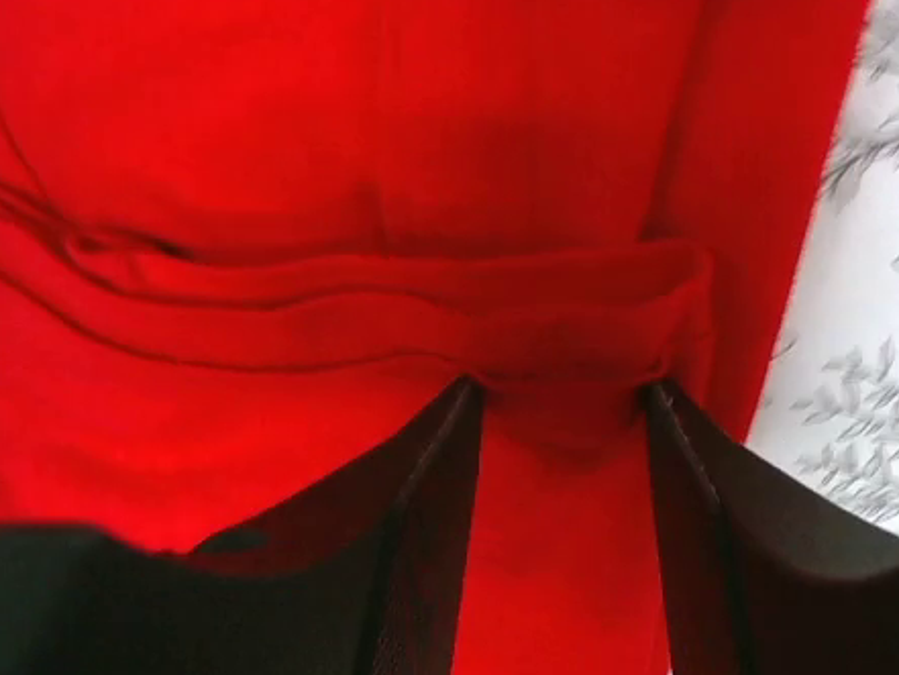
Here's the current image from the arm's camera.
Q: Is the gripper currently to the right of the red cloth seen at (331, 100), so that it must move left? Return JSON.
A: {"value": true}
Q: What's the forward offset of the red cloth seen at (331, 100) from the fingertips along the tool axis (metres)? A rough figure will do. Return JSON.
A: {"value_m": 0.03}
